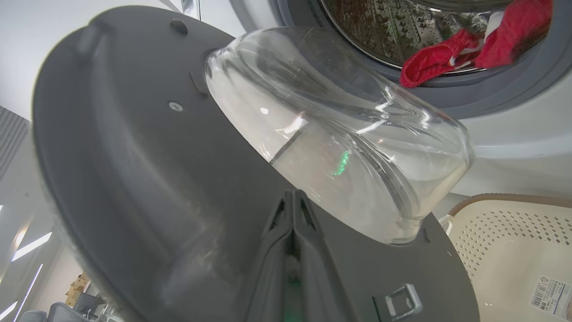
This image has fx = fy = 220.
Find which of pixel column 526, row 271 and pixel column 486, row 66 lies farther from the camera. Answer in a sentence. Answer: That would be pixel column 526, row 271.
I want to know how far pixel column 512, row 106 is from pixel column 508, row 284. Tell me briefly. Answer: Approximately 36.7 cm.
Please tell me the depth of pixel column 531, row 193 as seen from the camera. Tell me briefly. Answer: About 32.6 cm.
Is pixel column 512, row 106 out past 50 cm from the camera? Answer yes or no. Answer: no
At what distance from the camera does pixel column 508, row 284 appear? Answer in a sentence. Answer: I'd estimate 39.1 cm.
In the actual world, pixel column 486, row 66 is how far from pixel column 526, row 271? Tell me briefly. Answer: Roughly 38.7 cm in a straight line.
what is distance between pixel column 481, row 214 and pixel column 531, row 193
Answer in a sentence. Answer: They're about 8.0 cm apart.
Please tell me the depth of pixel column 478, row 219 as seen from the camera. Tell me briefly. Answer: Roughly 38.7 cm.
